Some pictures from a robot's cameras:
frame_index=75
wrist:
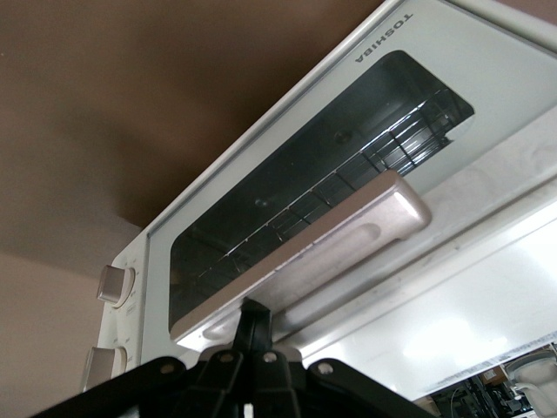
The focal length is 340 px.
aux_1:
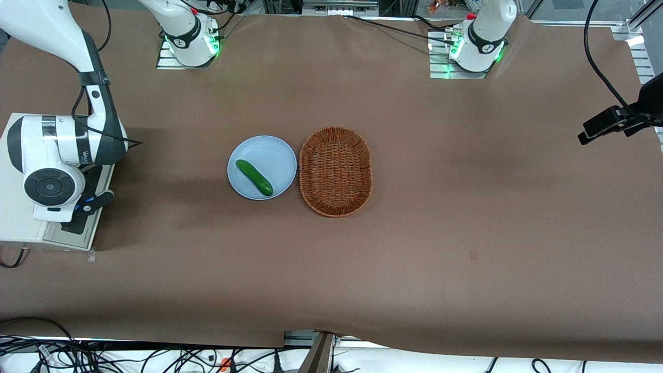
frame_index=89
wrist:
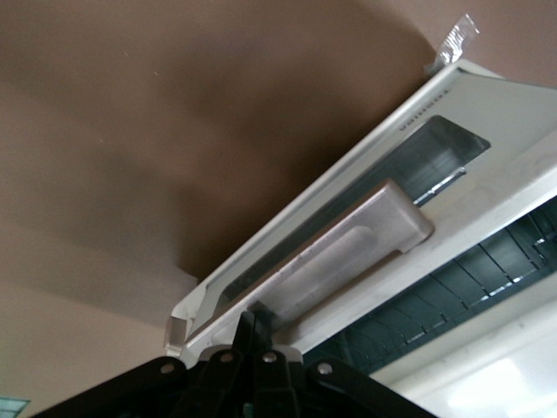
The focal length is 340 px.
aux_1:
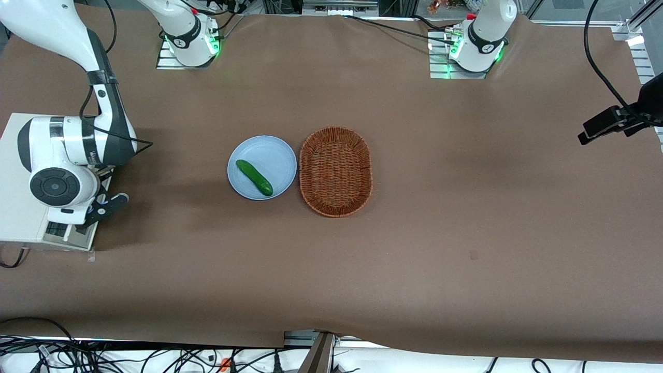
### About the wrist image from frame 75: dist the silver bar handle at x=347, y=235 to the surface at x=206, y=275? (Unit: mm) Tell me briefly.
164 millimetres

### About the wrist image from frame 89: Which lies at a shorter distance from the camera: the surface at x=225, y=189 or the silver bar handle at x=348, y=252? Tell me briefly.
The silver bar handle at x=348, y=252, by the look of it.

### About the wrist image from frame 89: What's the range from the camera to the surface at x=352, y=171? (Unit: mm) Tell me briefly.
That's 274 millimetres.

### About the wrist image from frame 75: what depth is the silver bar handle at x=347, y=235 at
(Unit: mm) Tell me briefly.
That's 132 millimetres.

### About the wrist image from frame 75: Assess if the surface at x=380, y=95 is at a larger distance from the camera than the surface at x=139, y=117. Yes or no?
No.

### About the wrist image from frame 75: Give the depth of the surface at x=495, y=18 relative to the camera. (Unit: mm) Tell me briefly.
163 millimetres, roughly.

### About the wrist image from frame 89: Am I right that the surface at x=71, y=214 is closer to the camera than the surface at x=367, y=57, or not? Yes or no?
No.

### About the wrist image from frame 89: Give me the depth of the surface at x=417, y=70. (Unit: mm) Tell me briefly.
The camera is 275 millimetres from the surface at x=417, y=70.

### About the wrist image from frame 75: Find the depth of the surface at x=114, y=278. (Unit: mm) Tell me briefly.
Maybe 292 millimetres.

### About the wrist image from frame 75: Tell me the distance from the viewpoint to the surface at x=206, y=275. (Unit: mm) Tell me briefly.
266 millimetres or so.

